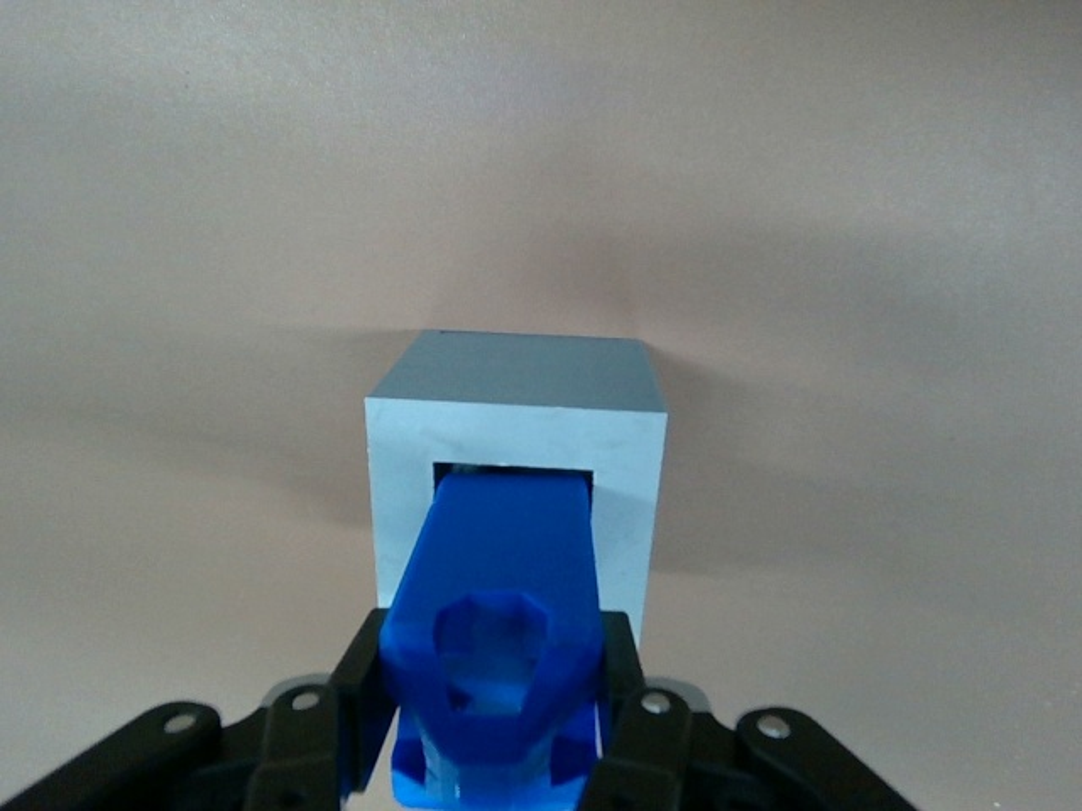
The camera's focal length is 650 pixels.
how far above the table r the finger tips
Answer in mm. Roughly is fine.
around 132 millimetres

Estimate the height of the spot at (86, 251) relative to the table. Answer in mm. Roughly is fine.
around 0 millimetres

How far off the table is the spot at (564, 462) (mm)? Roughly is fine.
around 78 millimetres

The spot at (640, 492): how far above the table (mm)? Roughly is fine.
around 78 millimetres

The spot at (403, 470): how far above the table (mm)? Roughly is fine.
around 79 millimetres

